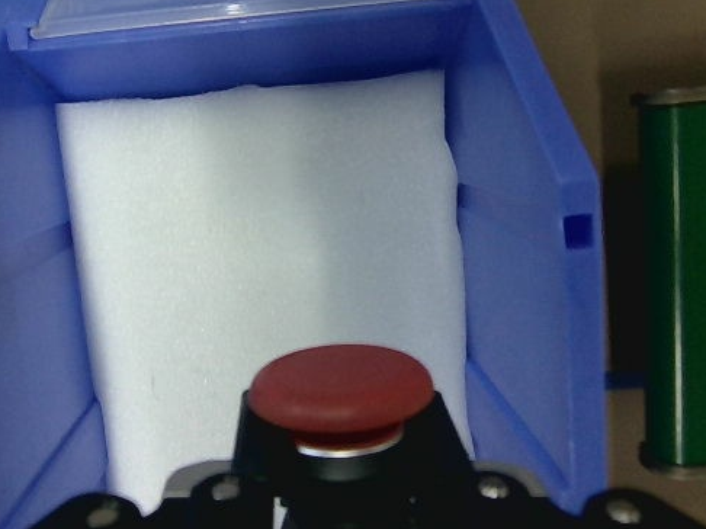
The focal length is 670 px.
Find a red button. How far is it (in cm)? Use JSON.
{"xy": [342, 396], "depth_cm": 13.5}
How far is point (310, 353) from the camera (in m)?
0.16
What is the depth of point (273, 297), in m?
0.30
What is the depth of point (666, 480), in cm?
34.7
